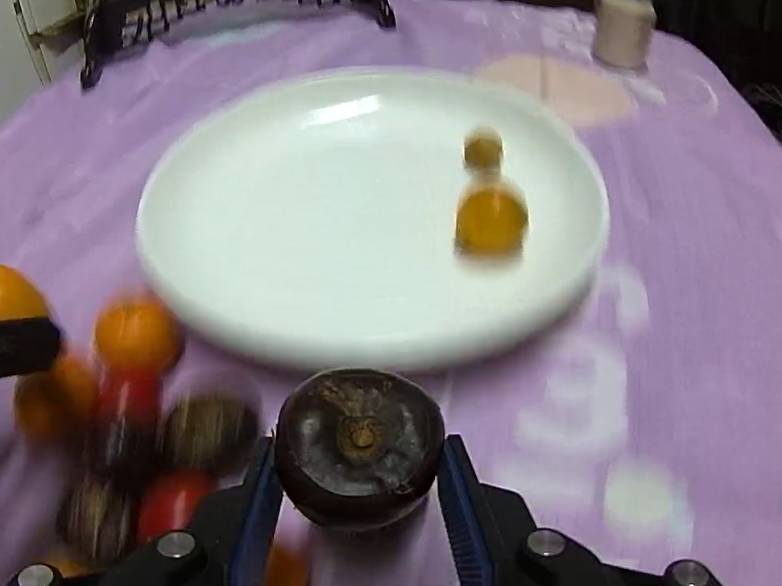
1. From this view, does the dark round fruit near (x=359, y=437) appear narrower than 26mm? True or false?
false
2. If the white plate near (x=296, y=226) stays put, does the dark round fruit near (x=359, y=437) need a nudge closer to the camera or farther from the camera to meet it?
farther
3. In the image, should the white plate near (x=296, y=226) move up or down to reach the dark round fruit near (x=359, y=437)?
down
